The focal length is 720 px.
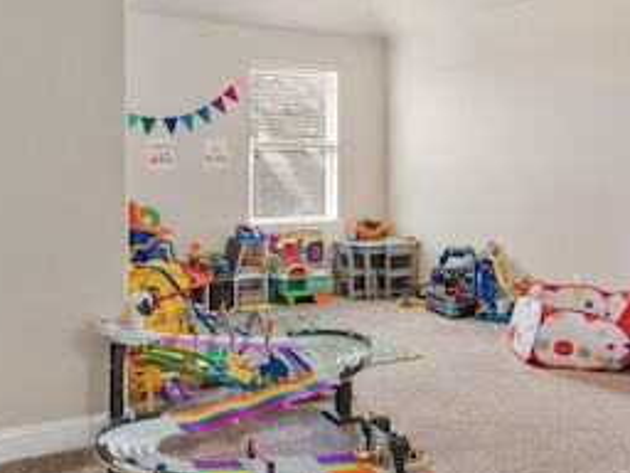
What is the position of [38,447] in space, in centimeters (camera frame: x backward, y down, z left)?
(-308, 81, 106)

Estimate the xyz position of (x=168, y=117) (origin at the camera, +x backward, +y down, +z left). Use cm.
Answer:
(-601, -100, 117)

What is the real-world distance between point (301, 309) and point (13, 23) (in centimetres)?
361

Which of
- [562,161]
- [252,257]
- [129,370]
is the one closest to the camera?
[129,370]

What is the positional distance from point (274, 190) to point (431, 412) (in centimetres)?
347

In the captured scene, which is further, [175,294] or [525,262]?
[525,262]

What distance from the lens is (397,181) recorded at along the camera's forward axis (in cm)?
685

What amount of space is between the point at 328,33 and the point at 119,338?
437 centimetres

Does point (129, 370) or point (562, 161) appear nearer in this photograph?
point (129, 370)

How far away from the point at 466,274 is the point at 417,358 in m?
1.40

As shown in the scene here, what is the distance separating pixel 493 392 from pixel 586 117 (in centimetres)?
216

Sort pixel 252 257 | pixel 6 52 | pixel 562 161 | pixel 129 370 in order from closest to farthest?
pixel 6 52 → pixel 129 370 → pixel 562 161 → pixel 252 257

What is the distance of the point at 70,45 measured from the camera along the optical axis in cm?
302

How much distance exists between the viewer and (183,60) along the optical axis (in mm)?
6030

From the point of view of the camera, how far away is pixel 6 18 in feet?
9.52

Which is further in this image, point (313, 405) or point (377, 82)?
point (377, 82)

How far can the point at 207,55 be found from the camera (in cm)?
612

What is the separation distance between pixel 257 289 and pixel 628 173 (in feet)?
10.2

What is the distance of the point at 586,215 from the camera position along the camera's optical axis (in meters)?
4.85

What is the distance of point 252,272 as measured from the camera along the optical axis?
20.0 feet

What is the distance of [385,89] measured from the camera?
273 inches

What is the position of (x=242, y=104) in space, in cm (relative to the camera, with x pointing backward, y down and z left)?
(-631, -116, 61)

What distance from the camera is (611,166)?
4625 mm
